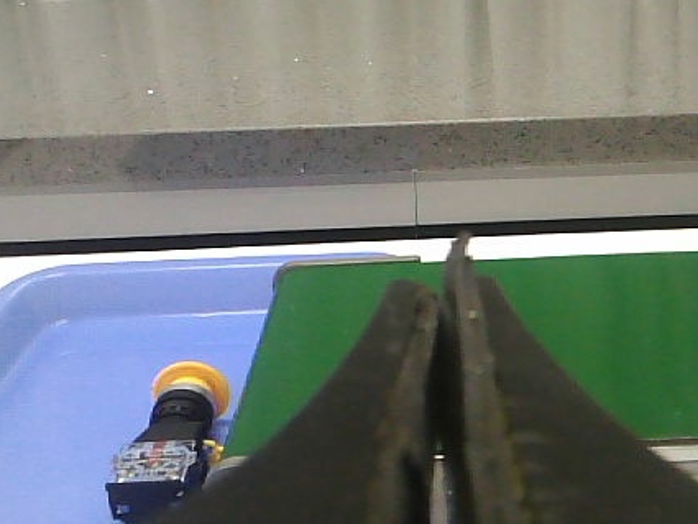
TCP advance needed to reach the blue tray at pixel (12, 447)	0.233m
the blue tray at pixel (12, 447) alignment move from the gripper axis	Left: 0.208m / down: 0.208m
